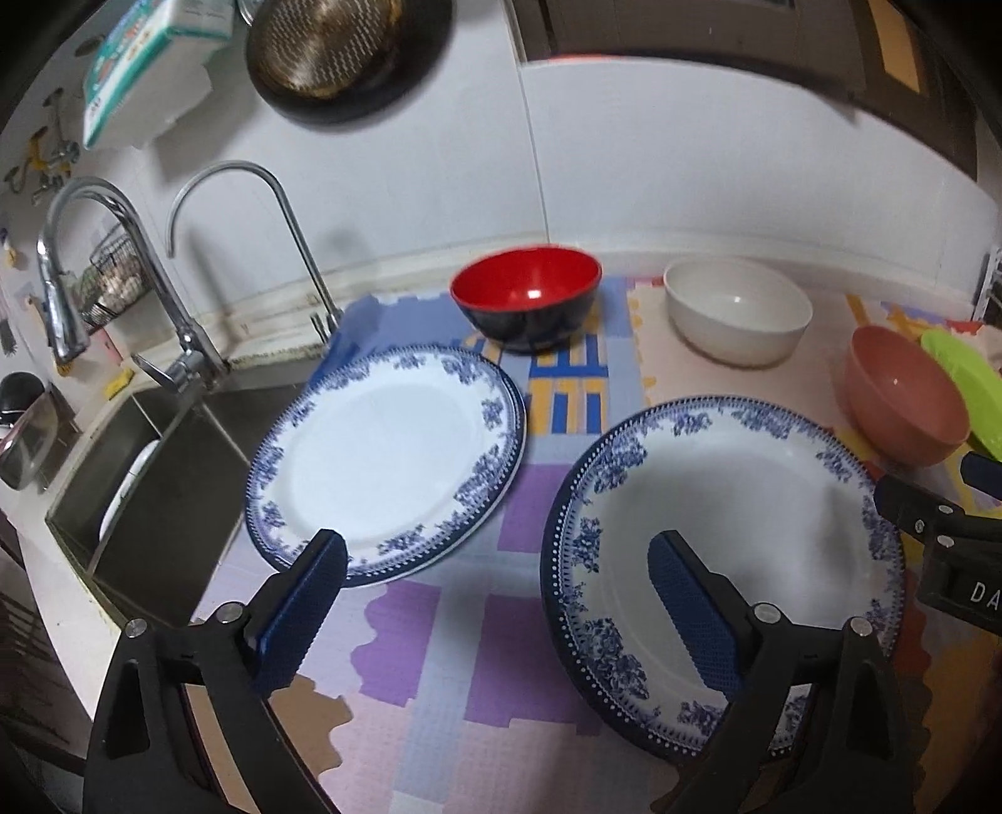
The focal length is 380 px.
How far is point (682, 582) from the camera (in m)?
0.084
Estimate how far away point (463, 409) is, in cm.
26.6
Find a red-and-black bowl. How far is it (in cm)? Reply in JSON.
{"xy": [506, 289], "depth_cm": 32.4}
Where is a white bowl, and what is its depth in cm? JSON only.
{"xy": [736, 309], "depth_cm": 28.2}
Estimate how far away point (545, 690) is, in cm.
13.7
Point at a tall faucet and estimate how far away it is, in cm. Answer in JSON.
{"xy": [200, 360], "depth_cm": 41.0}
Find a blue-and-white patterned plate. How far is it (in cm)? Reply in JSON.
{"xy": [398, 453], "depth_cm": 25.3}
